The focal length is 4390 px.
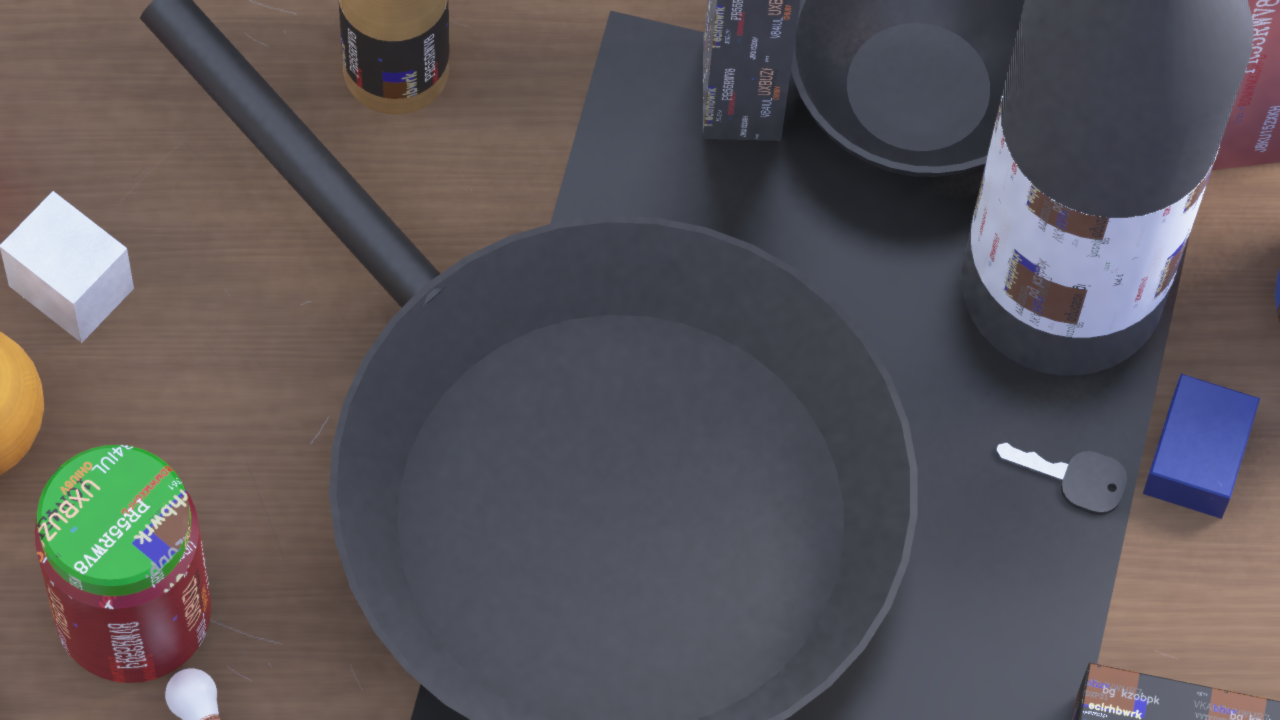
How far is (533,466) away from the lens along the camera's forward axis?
183.3 centimetres

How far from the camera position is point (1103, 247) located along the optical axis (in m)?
1.745

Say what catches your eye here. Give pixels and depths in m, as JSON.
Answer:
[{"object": "block", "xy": [1201, 446], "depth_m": 1.825}, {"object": "jar", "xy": [123, 563], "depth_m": 1.694}]

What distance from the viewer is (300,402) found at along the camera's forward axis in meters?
1.846

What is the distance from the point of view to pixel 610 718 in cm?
178.9

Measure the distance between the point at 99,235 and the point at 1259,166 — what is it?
0.501 meters

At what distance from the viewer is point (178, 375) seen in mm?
1849

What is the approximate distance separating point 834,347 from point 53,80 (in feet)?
1.189

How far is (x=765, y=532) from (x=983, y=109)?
22.1 cm

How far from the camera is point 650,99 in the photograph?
75.12 inches

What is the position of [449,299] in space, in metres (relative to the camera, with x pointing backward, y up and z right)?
(-1.827, 0.025, -0.079)

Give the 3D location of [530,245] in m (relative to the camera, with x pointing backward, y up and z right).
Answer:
(-1.833, 0.048, -0.046)

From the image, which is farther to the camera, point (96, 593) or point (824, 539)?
point (824, 539)

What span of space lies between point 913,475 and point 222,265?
31.2cm

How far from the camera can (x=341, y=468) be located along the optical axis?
1.788 meters

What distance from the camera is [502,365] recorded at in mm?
1851

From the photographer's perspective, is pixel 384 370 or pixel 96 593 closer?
pixel 96 593
